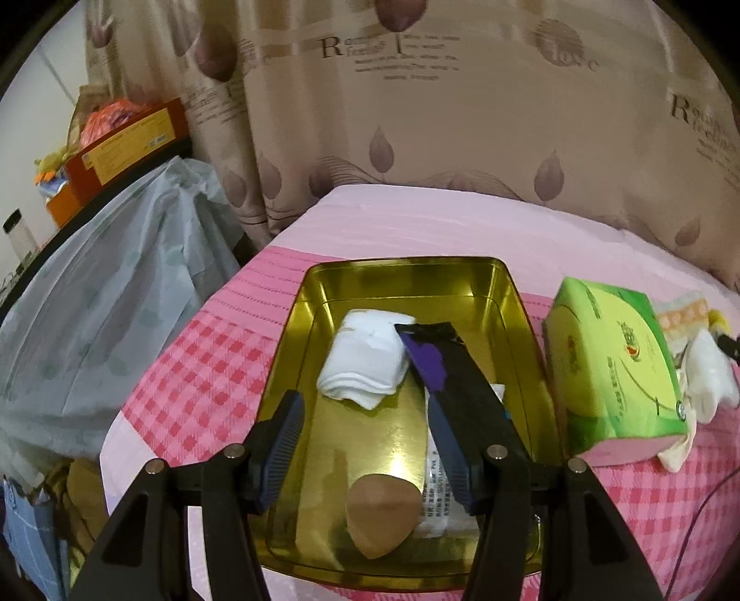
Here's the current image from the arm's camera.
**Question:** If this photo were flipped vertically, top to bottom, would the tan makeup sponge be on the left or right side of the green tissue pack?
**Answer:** left

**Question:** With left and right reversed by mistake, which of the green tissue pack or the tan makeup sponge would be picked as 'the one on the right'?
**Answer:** the tan makeup sponge

